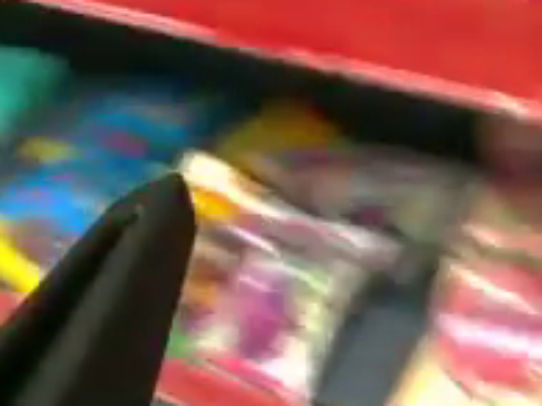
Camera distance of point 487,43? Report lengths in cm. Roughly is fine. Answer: 28 cm
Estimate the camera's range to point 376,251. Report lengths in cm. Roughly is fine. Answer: 70 cm
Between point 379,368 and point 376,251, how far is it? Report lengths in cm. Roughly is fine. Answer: 9 cm
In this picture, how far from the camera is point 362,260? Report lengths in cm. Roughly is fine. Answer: 70 cm
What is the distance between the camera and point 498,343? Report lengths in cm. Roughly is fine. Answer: 61 cm
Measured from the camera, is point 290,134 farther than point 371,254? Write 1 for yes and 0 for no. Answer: 1
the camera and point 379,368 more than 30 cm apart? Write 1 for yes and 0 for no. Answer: 1
